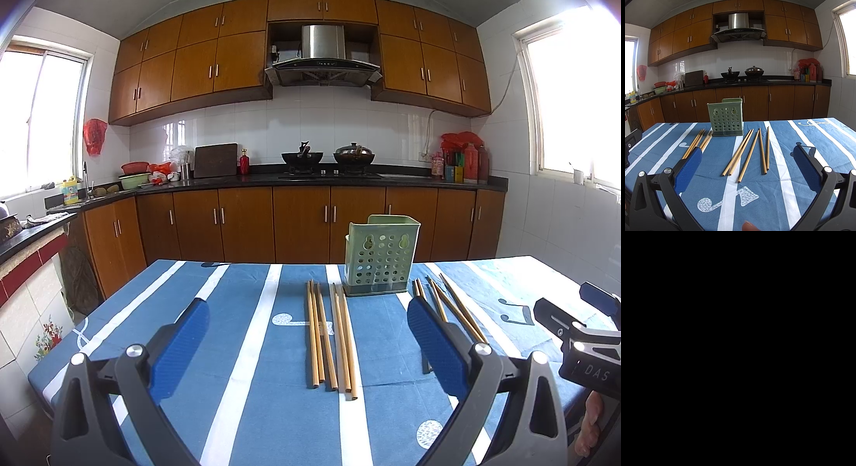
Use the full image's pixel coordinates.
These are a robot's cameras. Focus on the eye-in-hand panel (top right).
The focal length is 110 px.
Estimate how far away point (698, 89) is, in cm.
152.3
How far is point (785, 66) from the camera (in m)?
1.95
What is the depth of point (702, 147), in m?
0.37
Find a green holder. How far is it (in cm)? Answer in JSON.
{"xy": [727, 118], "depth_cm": 42.4}
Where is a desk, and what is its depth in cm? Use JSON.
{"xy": [828, 142], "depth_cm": 34.9}
